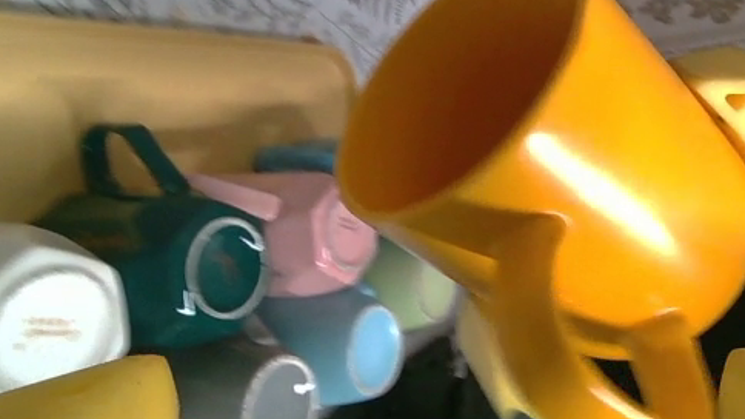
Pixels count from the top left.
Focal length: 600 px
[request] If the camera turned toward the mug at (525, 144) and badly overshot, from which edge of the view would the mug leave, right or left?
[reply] left
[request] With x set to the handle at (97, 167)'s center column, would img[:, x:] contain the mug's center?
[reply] yes
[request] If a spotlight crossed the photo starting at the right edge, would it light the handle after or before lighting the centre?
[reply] after
